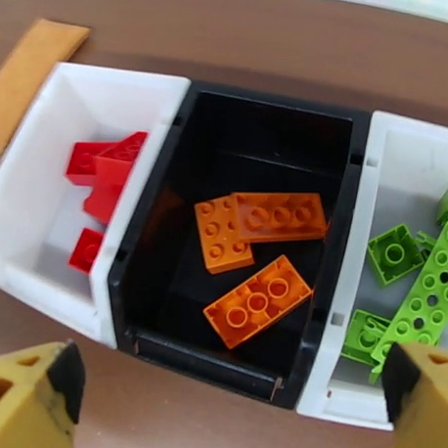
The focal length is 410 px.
Query: If the white bin at [30, 218] were nudged toward the picture's centre line, which way would it travel, left or right?
1: left
2: right
Result: 2: right
Query: Of two statements, 'the white bin at [30, 218] is left of the centre' and 'the white bin at [30, 218] is right of the centre', which is false, the first or the second?
1: the second
2: the first
Result: 1: the second
